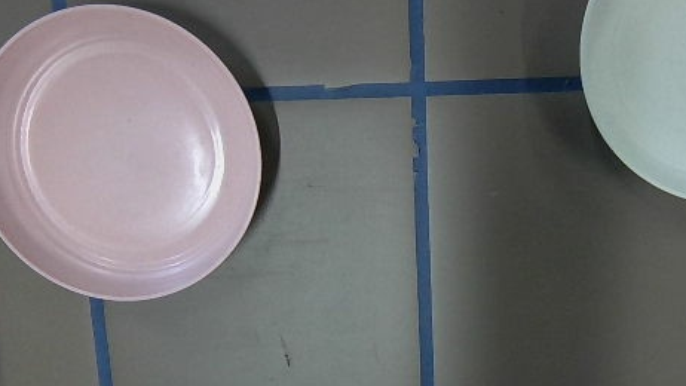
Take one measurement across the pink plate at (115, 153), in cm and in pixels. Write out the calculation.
Physical span: about 20.5 cm
Edge pixels: (115, 6), (115, 299)
Apparent span = 299 - 6 = 293 px
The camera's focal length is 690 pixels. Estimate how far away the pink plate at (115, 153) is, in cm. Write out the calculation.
Depth = focal length * physical span / apparent span = 690 * 20.5 / 293 = 48.3 cm
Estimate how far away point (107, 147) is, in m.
0.491
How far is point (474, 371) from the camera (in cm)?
51.2
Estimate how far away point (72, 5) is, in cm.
47.7
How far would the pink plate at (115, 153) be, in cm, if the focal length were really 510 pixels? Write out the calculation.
Depth = focal length * physical span / apparent span = 510 * 20.5 / 293 = 35.7 cm
